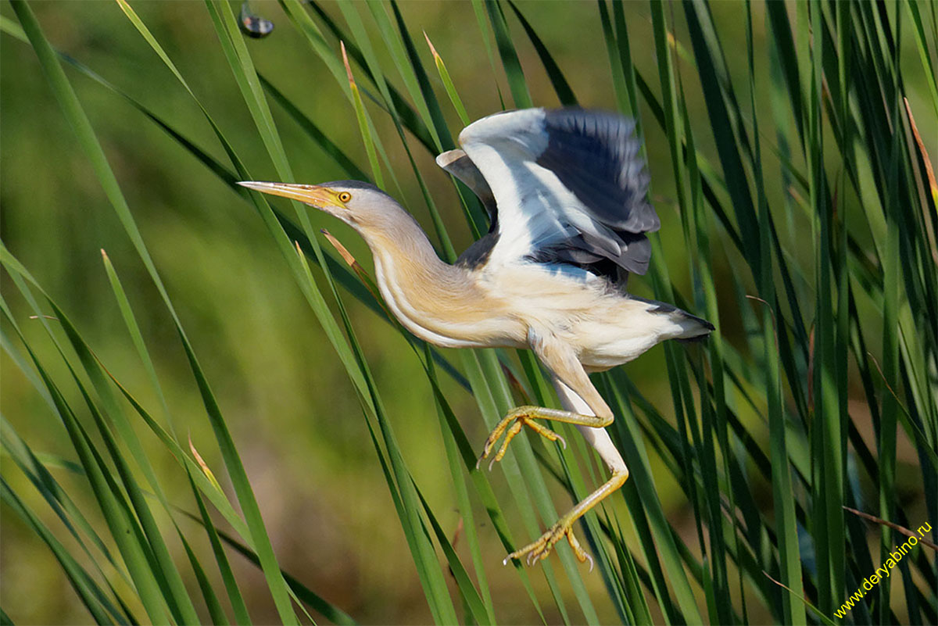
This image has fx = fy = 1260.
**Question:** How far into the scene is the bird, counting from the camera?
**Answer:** roughly 61.5 cm

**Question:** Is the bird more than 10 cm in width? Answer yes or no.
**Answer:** yes

